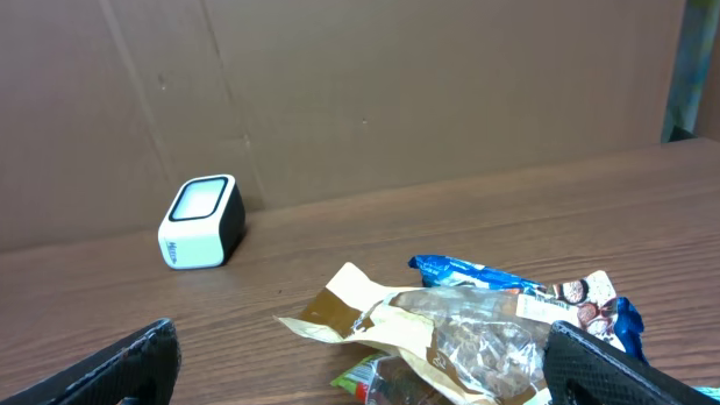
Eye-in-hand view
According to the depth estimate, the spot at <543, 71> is 55.6 centimetres from the camera.
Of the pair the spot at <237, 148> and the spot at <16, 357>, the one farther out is the spot at <237, 148>.
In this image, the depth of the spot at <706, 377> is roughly 25.5 centimetres.
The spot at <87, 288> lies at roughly 51.5 centimetres from the camera.
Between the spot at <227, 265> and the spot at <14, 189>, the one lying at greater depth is the spot at <14, 189>.
